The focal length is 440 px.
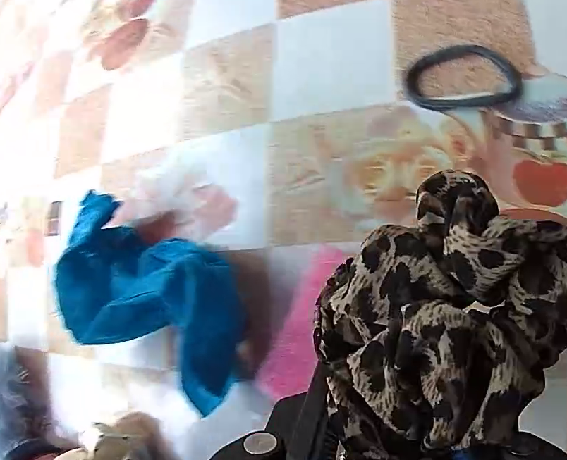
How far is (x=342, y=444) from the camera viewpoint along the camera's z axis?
0.090 m

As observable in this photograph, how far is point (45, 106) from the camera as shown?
1.160ft

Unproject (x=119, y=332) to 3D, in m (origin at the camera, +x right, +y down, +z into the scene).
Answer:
(-0.092, 0.053, 0.222)

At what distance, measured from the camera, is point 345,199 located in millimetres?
206

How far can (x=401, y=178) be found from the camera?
0.195 meters

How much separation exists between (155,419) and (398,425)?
0.206m

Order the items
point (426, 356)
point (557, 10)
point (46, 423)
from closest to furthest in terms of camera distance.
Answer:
point (426, 356)
point (557, 10)
point (46, 423)

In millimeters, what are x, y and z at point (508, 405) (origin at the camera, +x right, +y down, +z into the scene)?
(42, 35, 71)

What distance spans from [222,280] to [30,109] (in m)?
0.320

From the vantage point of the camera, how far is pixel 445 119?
18.9cm

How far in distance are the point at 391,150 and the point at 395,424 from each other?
0.474 feet

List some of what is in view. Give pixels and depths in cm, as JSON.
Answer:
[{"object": "leopard-print scarf", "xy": [450, 325], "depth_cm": 7.9}]

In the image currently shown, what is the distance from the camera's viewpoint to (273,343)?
212 millimetres

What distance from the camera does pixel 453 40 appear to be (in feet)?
0.628

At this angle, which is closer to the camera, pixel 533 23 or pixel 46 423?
pixel 533 23

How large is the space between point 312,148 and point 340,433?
155 millimetres

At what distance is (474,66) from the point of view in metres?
0.185

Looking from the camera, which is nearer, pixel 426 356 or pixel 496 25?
pixel 426 356
